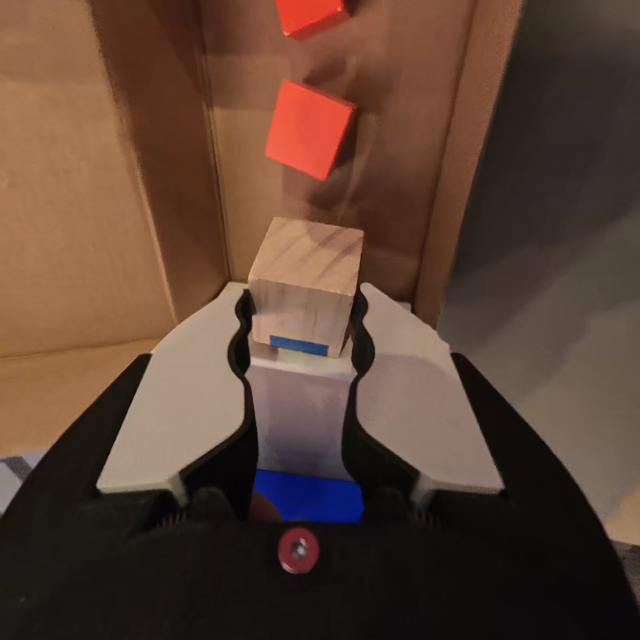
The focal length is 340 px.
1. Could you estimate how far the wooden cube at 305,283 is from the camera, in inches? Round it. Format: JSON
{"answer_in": 5}
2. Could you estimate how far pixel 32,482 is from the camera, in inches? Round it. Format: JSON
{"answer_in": 2}
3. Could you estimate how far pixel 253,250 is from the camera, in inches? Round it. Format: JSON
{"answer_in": 7}
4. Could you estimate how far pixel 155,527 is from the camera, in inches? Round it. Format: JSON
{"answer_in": 2}
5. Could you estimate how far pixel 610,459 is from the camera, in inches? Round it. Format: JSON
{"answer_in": 8}
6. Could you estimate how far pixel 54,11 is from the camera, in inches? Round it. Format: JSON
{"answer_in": 3}
